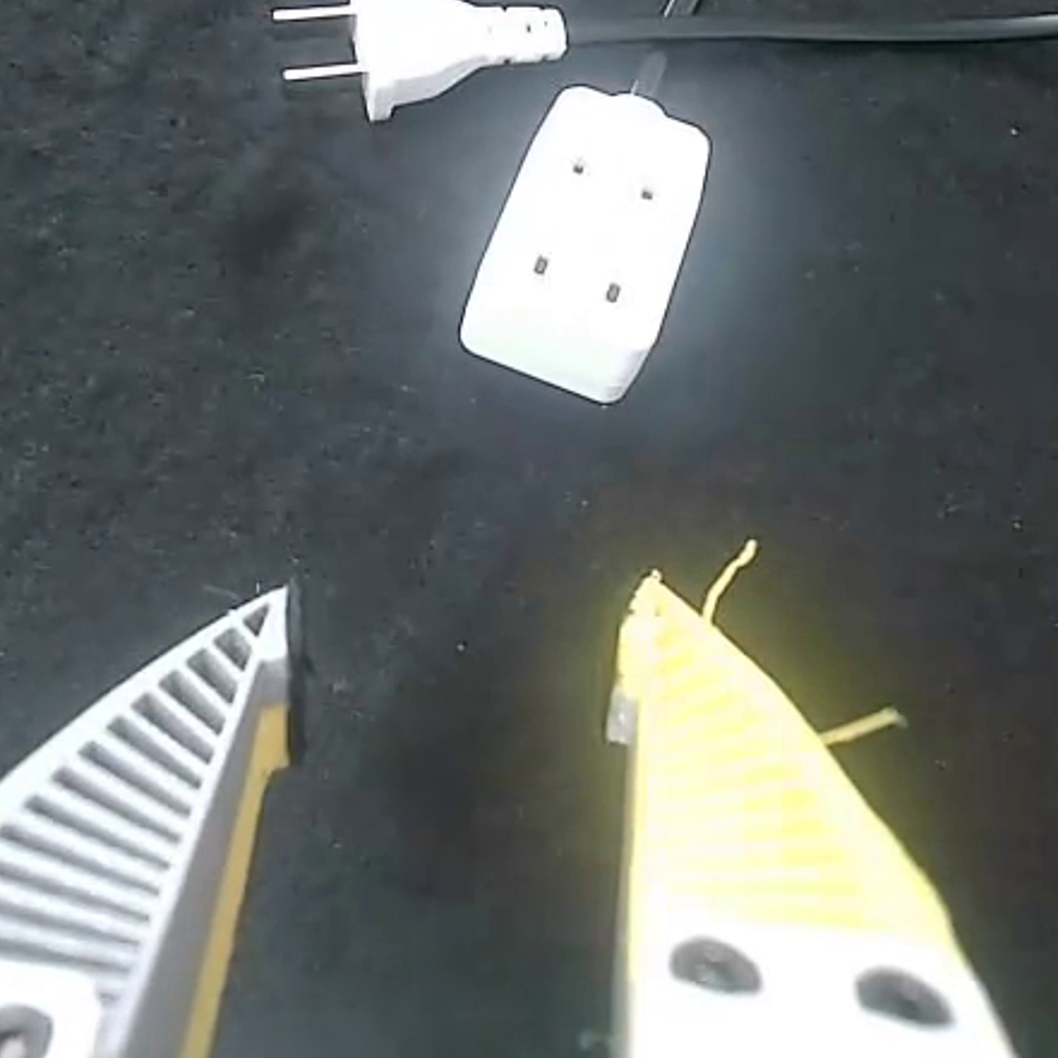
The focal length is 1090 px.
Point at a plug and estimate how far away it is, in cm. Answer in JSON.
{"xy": [418, 39], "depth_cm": 19.3}
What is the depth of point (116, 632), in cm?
16.7
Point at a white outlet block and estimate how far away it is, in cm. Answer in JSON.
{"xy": [584, 260], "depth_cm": 17.2}
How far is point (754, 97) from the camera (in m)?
0.21
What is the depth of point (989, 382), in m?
0.20
